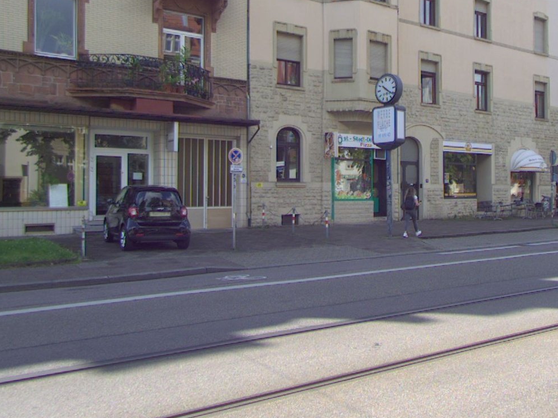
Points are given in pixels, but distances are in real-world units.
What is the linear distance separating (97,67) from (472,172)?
1806 centimetres

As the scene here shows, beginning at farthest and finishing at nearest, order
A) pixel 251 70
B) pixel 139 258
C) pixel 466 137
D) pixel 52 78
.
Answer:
pixel 466 137 → pixel 251 70 → pixel 52 78 → pixel 139 258

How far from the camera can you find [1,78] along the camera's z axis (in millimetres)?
15718

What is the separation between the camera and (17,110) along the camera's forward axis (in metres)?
15.9

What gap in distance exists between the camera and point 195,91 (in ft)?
60.1

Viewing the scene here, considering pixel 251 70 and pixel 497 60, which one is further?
pixel 497 60

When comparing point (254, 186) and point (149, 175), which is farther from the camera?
point (254, 186)

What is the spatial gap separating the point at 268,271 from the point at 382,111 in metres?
8.79

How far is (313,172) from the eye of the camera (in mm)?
21611

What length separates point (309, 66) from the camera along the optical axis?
21.3 metres

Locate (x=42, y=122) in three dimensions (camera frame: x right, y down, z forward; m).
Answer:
(-7.11, -2.52, 16.93)

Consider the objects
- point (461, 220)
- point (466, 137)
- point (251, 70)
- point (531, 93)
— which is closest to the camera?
point (251, 70)

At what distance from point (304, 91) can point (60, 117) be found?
29.5 ft

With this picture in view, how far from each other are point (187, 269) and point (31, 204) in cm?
735

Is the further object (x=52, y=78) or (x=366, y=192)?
(x=366, y=192)

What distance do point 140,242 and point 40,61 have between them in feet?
20.6

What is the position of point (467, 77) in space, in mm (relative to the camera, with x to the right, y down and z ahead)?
(9228, -6173, 26473)

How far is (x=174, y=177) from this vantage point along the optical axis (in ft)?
62.0

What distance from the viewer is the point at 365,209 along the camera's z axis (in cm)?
2299

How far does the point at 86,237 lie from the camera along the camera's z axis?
1500 cm

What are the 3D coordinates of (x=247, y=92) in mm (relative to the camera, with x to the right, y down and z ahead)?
(-1125, -4073, 19952)

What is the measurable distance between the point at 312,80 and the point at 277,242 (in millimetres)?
8575

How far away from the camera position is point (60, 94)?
16510 mm
